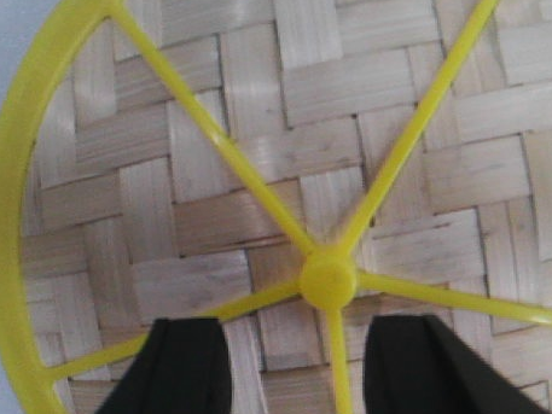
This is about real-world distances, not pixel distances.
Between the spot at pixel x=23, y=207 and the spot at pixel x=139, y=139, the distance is 0.04 meters.
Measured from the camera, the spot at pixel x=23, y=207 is 0.18 meters away.
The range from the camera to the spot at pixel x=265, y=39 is 0.16 meters.
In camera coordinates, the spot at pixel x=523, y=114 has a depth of 0.16 meters.
